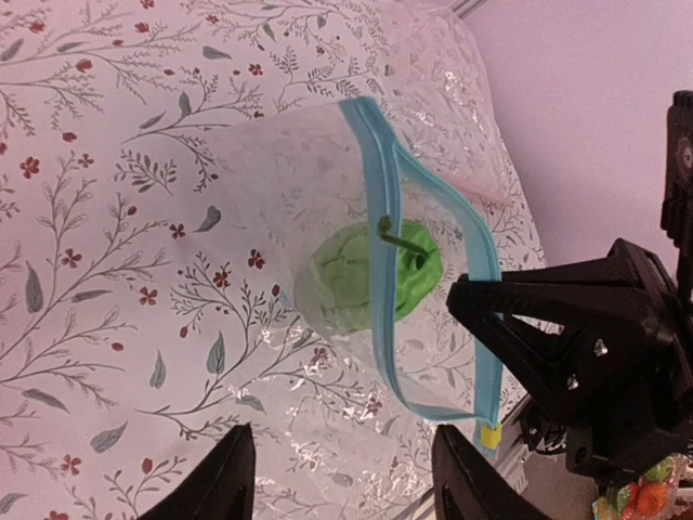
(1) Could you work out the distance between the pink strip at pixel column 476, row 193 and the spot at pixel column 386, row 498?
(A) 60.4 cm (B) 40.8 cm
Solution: (B)
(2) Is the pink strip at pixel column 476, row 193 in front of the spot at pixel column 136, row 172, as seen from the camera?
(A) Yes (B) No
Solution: (B)
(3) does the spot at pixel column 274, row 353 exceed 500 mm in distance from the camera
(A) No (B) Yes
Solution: (A)
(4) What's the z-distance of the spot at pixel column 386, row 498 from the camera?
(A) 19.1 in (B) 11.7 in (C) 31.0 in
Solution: (B)
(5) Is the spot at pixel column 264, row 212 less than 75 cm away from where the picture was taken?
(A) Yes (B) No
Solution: (A)
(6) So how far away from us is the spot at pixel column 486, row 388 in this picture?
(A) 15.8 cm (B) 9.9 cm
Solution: (A)
